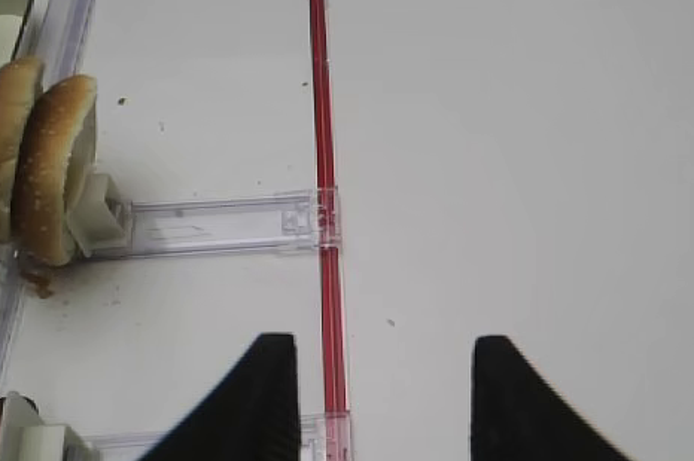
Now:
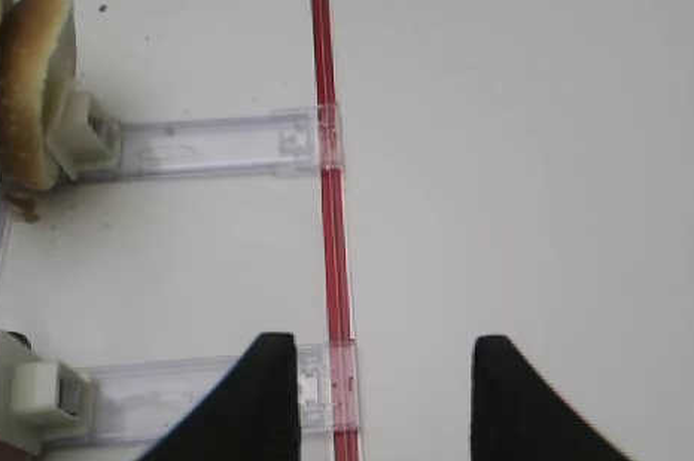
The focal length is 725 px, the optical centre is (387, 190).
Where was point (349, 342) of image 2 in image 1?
[344, 413]
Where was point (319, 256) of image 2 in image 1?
[317, 330]
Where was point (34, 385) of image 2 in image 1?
[42, 448]
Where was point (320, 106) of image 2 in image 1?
[320, 189]
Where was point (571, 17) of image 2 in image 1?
[554, 110]
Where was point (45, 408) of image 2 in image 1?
out of view
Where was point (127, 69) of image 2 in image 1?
[141, 155]
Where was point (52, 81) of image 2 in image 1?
[75, 161]
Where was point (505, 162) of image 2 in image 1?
[495, 242]
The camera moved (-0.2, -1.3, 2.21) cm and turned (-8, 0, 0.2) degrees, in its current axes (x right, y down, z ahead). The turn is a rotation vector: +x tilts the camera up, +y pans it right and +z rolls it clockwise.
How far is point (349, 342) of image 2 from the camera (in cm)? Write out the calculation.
In image 1: (344, 413)
Lens distortion: small
Corrected for the turn = (344, 413) rotated by (8, 0, -0.2) degrees = (346, 306)
Disparity in y = 306 - 342 = -36 px
Pixels from centre = 306 - 190 = 116 px
Depth = (focal length * move down - pixels from centre * move ahead) / disparity = (725 * (-1.3) - 116 * 2.21) / (-36) = (-942.5 - 256.36) / (-36) = -1198.86 / (-36) = 33.3 cm
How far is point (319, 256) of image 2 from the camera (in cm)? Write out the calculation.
In image 1: (317, 330)
Lens distortion: small
Corrected for the turn = (317, 330) rotated by (8, 0, -0.2) degrees = (318, 227)
Disparity in y = 227 - 256 = -29 px
Pixels from centre = 227 - 190 = 37 px
Depth = (focal length * move down - pixels from centre * move ahead) / disparity = (725 * (-1.3) - 37 * 2.21) / (-29) = (-942.5 - 81.77) / (-29) = -1024.27 / (-29) = 35.3 cm
